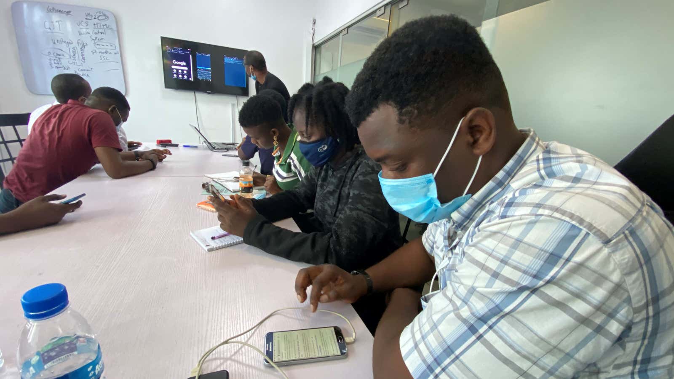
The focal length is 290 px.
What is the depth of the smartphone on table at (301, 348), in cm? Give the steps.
Endpoints: (264, 351), (347, 343)
Physical span ≈ 15.9 cm
Apparent span = √((347 - 264)² + (351 - 343)²) = 83 px
Distance = focal length × physical span / apparent span = 290 × 15.9 / 83 = 55.6 cm
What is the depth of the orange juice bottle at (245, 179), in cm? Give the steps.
Endpoints: (246, 160), (246, 198)
Physical span ≈ 21.2 cm
Apparent span = 198 - 160 = 38 px
Distance = focal length × physical span / apparent span = 290 × 21.2 / 38 = 161.8 cm
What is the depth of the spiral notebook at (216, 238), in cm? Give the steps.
Endpoints: (190, 233), (243, 242)
Physical span ≈ 18.0 cm
Apparent span = √((243 - 190)² + (242 - 233)²) = 54 px
Distance = focal length × physical span / apparent span = 290 × 18.0 / 54 = 96.7 cm
